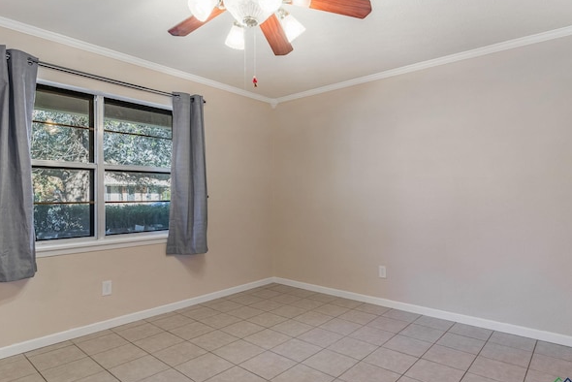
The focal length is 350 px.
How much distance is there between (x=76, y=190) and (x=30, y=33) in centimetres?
124

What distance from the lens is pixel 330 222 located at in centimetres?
413

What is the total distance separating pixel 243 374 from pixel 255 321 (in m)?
0.96

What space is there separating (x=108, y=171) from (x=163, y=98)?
2.95 feet

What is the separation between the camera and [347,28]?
2.66 metres

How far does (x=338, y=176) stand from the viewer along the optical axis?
13.3 ft

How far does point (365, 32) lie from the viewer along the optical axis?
273 cm

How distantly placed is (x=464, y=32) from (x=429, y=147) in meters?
1.04

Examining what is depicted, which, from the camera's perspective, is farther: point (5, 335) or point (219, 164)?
point (219, 164)

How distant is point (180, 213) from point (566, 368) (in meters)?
3.36

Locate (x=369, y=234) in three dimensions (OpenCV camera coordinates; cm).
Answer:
(91, 47, 378)

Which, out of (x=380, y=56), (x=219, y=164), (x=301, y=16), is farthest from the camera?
(x=219, y=164)

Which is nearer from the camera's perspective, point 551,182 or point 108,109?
point 551,182

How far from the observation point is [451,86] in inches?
128

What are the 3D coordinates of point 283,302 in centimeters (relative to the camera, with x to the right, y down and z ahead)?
(-3, 123, 385)

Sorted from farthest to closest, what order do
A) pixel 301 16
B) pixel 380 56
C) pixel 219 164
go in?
pixel 219 164, pixel 380 56, pixel 301 16

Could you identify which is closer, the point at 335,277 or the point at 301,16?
the point at 301,16

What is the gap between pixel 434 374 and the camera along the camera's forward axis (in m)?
2.29

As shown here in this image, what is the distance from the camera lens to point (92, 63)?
3.04 meters

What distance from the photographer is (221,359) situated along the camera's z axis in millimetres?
2539

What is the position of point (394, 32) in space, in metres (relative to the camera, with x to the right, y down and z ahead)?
(0.84, -1.23, 2.73)

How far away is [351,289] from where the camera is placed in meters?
3.93

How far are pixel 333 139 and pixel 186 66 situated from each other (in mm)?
1763
